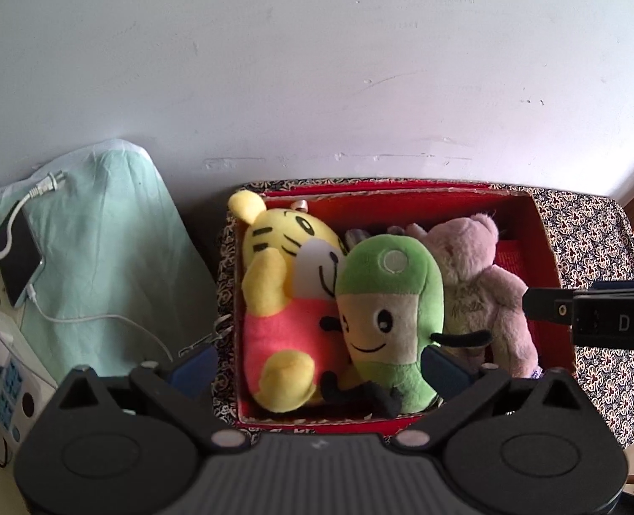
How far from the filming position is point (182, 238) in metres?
0.44

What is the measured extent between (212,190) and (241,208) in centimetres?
25.2

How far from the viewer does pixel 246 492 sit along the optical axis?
4.2 centimetres

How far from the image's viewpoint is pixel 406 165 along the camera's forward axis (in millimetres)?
437

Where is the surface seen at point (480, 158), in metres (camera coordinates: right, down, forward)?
(0.246, -0.152, 0.414)

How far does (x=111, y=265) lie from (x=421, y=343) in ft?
1.01

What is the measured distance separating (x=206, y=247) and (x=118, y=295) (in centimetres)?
32.9

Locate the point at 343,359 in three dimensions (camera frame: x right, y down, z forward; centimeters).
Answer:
(2.0, 7.7, 22.9)

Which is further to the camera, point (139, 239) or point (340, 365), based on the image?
point (139, 239)

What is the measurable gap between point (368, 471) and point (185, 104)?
15.00 inches

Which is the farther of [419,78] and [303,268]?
[419,78]

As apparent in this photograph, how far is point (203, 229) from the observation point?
573mm

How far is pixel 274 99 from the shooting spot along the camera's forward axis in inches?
12.77

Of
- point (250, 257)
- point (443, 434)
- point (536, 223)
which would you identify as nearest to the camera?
point (443, 434)

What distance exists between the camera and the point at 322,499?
42mm

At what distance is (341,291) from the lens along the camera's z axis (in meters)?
0.21

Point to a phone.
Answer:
(15,260)

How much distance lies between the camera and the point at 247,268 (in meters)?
0.22
